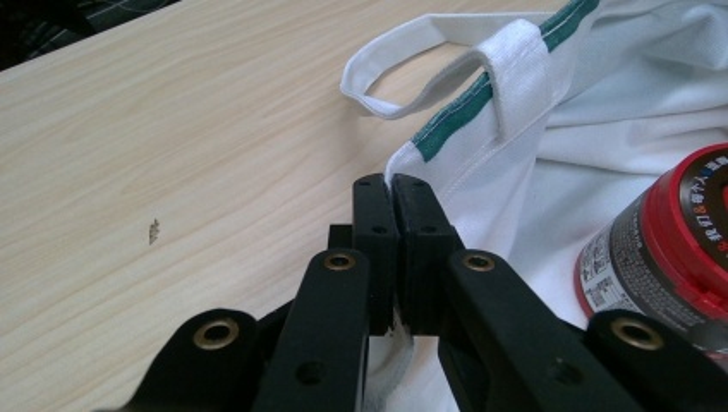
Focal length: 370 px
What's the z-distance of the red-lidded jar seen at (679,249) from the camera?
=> about 11.5 centimeters
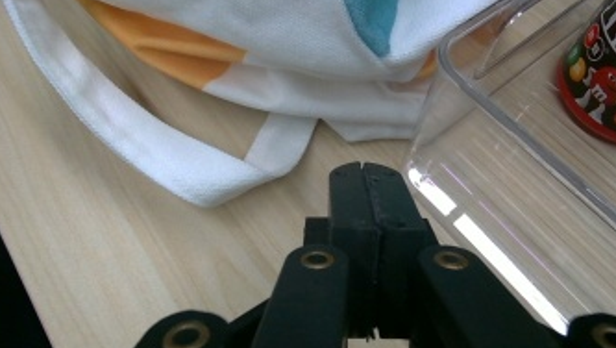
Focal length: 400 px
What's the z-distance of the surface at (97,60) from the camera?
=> about 20.4 centimeters
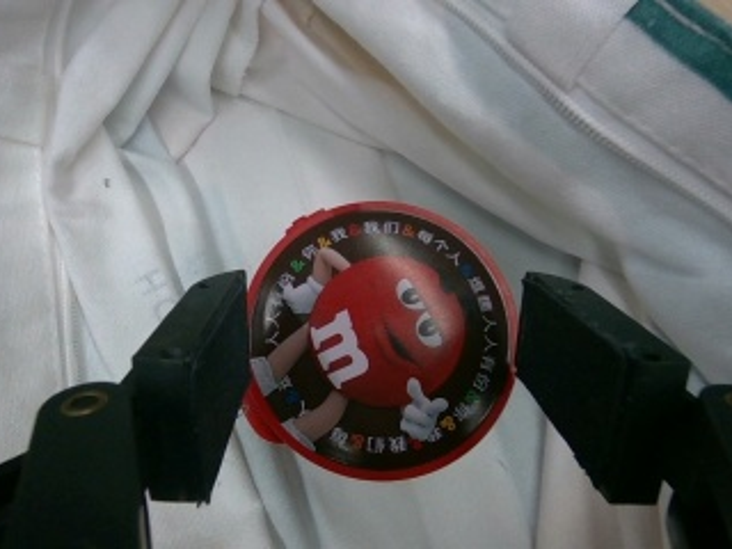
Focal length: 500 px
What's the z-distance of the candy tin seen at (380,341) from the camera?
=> about 11.0 centimeters
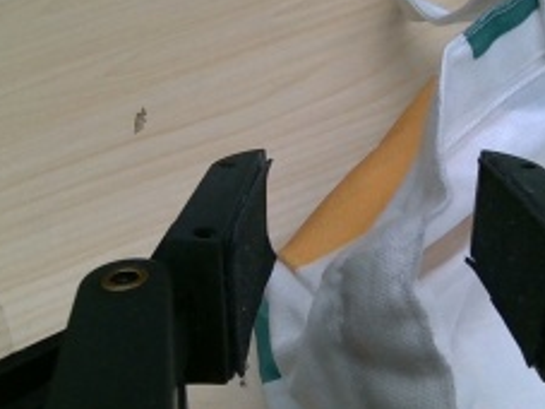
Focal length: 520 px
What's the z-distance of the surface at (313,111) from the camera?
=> about 26.3 centimeters
